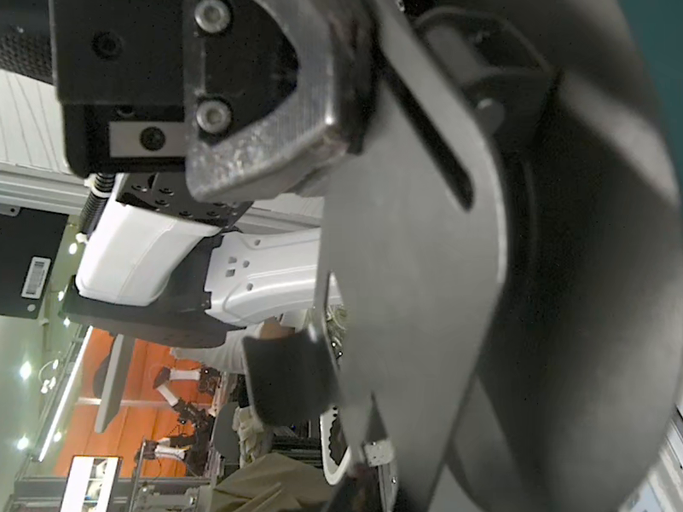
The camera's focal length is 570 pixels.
what is distance of the point at (x=187, y=29) to the camera
(in cm)
=> 12.2
Is the point at (x=30, y=216) more remote from the camera than the point at (x=378, y=491)?
=> Yes
For the point at (x=165, y=206) and the point at (x=164, y=279), which is farther from the camera?
=> point at (x=164, y=279)
Less than 5.3 centimetres from the camera: is that where the point at (x=269, y=37) is?
=> No
What is the distance between the camera and the point at (x=200, y=169), in cm?
=> 12.3
